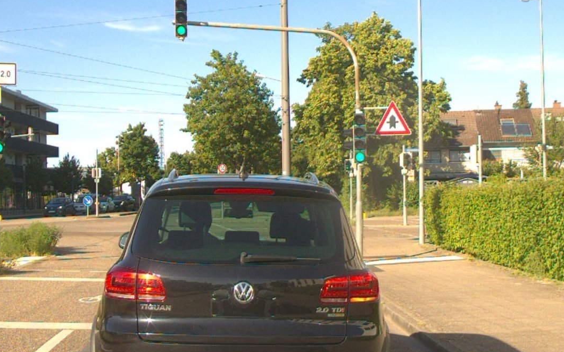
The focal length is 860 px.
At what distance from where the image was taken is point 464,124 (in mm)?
75659

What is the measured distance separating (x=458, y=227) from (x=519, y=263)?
14.0 ft

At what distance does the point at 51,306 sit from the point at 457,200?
36.5ft

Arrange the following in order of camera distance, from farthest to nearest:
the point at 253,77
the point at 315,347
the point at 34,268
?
the point at 253,77
the point at 34,268
the point at 315,347

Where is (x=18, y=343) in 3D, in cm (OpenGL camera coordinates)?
(-271, -164, -873)

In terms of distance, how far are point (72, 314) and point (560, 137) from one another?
56.3 meters

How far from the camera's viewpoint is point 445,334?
29.9 ft

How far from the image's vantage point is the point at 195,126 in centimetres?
6652

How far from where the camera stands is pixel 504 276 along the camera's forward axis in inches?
587

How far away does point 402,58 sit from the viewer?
51066 mm

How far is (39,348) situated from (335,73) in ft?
151

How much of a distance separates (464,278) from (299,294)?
413 inches

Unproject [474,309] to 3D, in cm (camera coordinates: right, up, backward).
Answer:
(244, -161, -1096)

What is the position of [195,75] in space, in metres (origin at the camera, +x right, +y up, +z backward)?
(-6.99, 7.72, -68.75)

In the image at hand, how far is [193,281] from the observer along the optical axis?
4702 millimetres

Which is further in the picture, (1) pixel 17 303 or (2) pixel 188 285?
(1) pixel 17 303

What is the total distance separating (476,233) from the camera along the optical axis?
62.5 ft

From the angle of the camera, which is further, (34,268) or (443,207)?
(443,207)

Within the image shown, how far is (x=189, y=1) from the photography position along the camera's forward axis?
1938cm

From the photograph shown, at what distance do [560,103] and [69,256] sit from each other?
64096mm

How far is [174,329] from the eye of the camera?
4676mm

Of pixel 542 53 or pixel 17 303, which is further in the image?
pixel 542 53

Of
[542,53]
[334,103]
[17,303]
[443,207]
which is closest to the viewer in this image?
[17,303]
